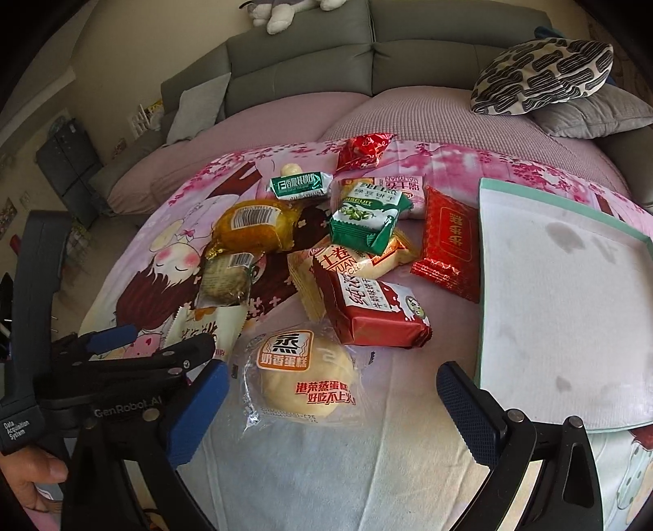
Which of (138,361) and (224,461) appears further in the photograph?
(224,461)

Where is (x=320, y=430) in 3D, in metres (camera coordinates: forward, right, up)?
(0.145, -0.007, -0.092)

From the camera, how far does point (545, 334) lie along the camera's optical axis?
5.36 inches

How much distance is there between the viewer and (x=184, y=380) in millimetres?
93

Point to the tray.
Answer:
(563, 319)

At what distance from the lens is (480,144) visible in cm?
32.7

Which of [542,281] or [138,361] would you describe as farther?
[542,281]

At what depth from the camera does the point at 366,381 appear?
0.522 feet

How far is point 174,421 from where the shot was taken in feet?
0.202

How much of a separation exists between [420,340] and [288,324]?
104mm

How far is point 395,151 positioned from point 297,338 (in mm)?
316

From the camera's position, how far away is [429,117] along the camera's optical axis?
39.1cm

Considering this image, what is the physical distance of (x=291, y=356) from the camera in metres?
0.136

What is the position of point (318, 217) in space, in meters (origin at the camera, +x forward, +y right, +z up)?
(0.268, -0.014, 0.077)

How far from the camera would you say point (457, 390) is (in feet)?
0.281

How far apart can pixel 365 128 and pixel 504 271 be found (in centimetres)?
40.6

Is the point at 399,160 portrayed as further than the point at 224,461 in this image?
Yes

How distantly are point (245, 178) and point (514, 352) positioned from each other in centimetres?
41.3
